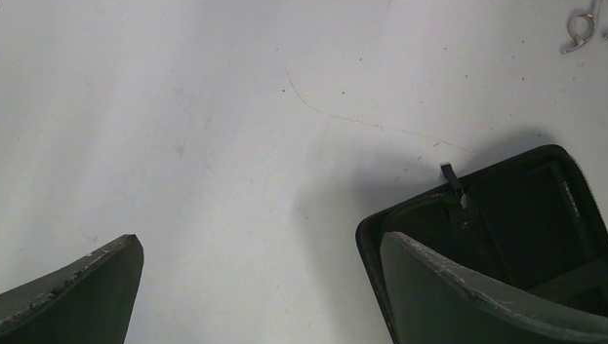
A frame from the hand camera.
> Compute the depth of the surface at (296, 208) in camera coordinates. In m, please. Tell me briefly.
Relative to the camera, the surface at (296, 208) sits at a depth of 0.328 m.
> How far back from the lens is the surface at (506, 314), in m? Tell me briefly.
Seen from the camera, the surface at (506, 314) lies at a depth of 0.081 m.
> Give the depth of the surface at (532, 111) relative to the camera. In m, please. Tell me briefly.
The surface at (532, 111) appears at a camera distance of 0.379 m.
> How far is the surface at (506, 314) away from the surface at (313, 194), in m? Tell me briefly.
The distance separating the surface at (506, 314) and the surface at (313, 194) is roughly 0.254 m.
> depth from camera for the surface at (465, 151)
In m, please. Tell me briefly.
The surface at (465, 151) appears at a camera distance of 0.362 m.
